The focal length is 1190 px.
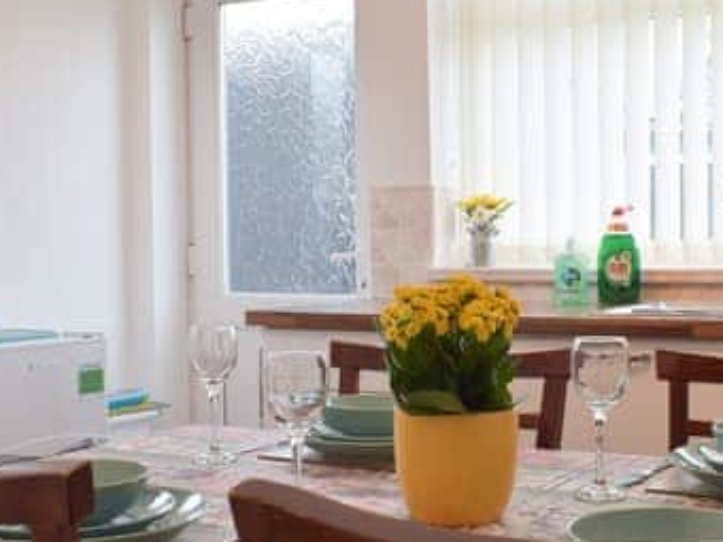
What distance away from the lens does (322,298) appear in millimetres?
4083

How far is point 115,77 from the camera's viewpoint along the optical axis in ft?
13.8

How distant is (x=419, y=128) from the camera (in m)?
3.70

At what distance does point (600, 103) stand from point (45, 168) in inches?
70.3

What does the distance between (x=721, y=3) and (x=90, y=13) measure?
2.08 meters

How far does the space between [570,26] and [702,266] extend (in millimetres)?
825

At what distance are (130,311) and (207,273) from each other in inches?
11.8

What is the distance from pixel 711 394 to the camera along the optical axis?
2.58 metres

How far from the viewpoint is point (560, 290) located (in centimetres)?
345

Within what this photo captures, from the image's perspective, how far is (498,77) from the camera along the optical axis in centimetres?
368

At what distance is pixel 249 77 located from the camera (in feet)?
14.0

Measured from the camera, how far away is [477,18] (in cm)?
372

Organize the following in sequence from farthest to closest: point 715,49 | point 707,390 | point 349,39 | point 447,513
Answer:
point 349,39 → point 715,49 → point 707,390 → point 447,513

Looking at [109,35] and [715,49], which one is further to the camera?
[109,35]

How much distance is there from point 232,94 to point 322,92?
0.38 metres

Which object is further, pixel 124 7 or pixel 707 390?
pixel 124 7

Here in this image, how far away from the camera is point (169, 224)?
4308mm

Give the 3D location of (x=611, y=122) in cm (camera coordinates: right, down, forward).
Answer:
(74, -44, 348)

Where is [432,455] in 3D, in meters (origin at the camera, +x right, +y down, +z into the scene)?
(0.08, 0.19, 1.25)

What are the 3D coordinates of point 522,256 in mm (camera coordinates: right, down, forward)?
(493, -46, 3634)

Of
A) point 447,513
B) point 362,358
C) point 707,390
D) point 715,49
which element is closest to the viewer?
point 447,513

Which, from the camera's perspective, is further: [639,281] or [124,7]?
[124,7]

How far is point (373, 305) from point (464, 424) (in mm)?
2224
